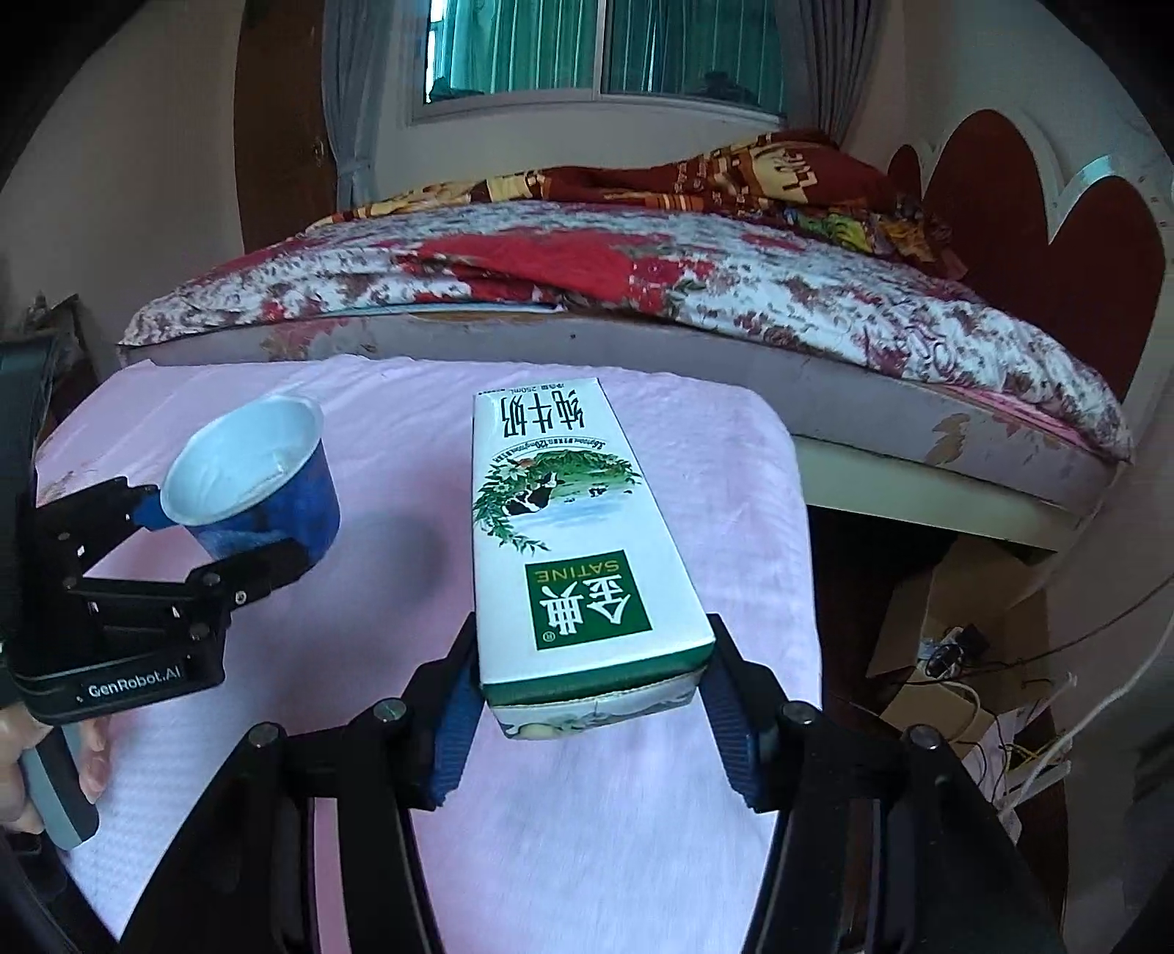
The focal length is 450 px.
1. How broad is the cardboard box near <593, 627>?
About 2.0in.
2. distance from camera to the cardboard box near <593, 627>?
About 3.8in.
